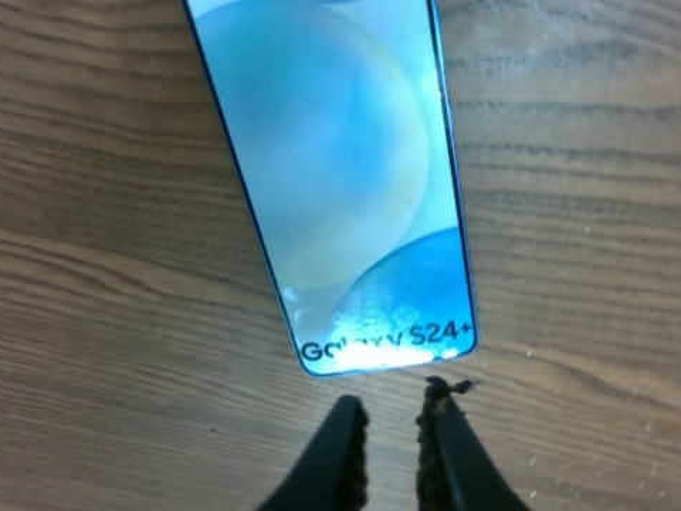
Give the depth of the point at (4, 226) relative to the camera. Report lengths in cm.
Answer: 19.0 centimetres
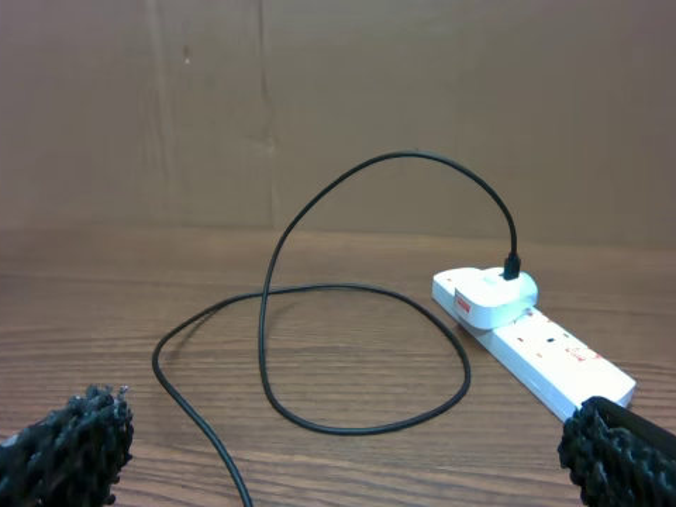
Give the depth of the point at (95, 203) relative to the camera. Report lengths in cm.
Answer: 67.3 centimetres
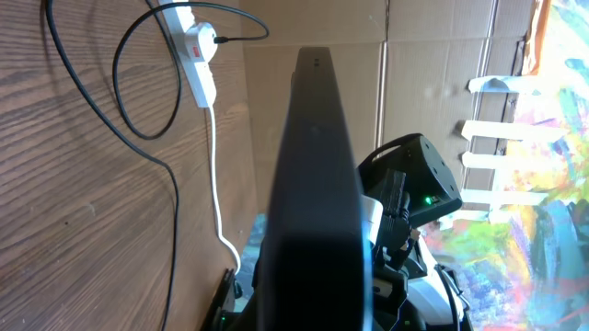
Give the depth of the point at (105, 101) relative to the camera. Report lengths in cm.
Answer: 32.8 centimetres
